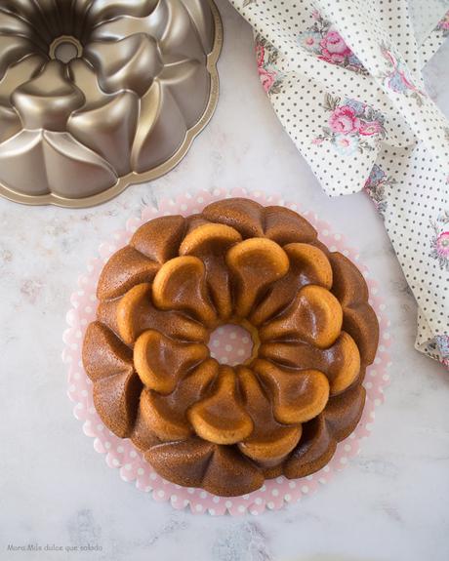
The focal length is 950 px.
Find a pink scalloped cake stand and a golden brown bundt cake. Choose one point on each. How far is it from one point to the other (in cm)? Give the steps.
Pink scalloped cake stand: pixel (226, 353), depth ≈ 80.3 cm
Golden brown bundt cake: pixel (218, 395), depth ≈ 73.5 cm
Offset in the image plane ≈ 2.8 cm
Depth offset = 80.3 - 73.5 = 6.8 cm
Straight-line distance = √(offset in the image plane² + depth offset²) = √(2.8² + 6.8²) = 7.4 cm
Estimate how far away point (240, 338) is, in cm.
80.7
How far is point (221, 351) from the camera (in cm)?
80.4
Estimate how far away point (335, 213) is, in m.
0.863
